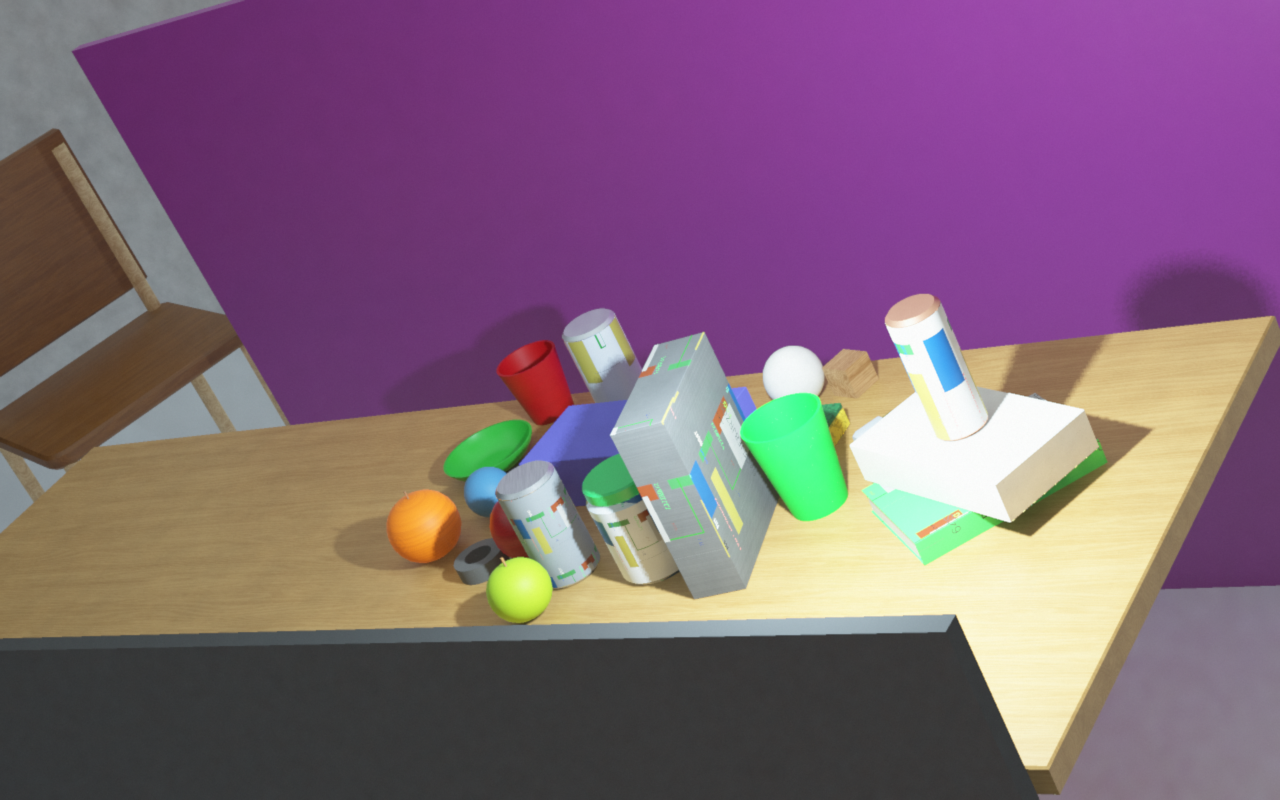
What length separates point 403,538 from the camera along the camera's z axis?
2370 millimetres

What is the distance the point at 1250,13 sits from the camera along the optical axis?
229.9 centimetres

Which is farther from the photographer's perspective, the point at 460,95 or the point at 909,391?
the point at 460,95

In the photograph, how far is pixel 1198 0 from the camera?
231.9 centimetres

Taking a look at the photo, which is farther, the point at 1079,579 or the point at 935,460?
the point at 935,460

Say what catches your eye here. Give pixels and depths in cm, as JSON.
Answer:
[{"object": "box", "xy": [696, 466], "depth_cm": 203.7}, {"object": "can", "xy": [548, 523], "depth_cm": 219.0}]

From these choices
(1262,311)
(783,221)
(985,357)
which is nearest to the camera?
(985,357)

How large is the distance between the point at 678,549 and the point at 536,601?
7.26 inches

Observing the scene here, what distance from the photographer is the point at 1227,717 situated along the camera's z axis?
2.565 metres

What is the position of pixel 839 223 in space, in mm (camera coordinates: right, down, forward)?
(252, -222, 2735)

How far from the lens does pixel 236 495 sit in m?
2.815

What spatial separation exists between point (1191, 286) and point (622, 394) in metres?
0.679

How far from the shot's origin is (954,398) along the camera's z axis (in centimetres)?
197.5

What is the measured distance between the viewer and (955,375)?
1.969 m

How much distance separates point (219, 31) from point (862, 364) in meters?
1.229

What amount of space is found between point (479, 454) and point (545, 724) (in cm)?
77.5

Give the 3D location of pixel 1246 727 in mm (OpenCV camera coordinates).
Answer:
(709, 383, 2536)

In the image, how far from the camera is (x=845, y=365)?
90.68 inches
